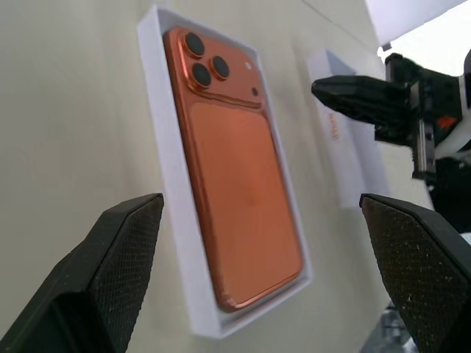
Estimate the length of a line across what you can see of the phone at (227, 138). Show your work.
Real span ≈ 15.7 cm
Edges: (205, 36), (263, 296)
Apparent span = √((263 − 205)² + (296 − 36)²) = 266 px
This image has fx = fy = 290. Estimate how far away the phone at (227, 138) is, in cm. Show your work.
Depth = focal length × real span ÷ apparent span = 290 × 15.7 ÷ 266 = 17.1 cm
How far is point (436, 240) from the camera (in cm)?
6.5
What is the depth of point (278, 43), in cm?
30.2
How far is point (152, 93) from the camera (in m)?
0.16
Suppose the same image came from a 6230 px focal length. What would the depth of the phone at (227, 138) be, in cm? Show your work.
Depth = focal length × real span ÷ apparent span = 6230 × 15.7 ÷ 266 = 367.7 cm
